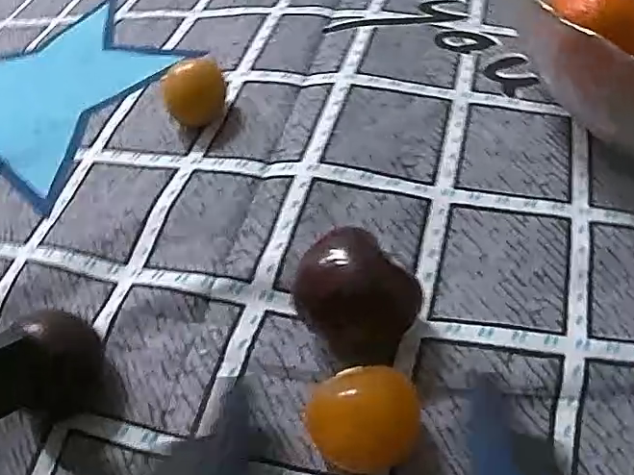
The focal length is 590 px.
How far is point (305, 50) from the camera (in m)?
0.210
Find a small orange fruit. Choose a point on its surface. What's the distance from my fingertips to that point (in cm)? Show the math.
Where the fingertips would meet: pixel (361, 408), depth ≈ 12.9 cm
Small orange fruit: pixel (363, 417), depth ≈ 11.0 cm
Forward = object depth − fingertip depth = 11.0 − 12.9 = -1.9 cm
Right of the fingertips ≈ 0.0 cm
Down from the fingertips ≈ -0.3 cm
Distance = √(forward² + right² + down²) = √((-1.9)² + 0.0² + (-0.3)²) = 1.9 cm
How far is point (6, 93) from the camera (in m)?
0.216
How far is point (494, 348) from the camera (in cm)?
13.6
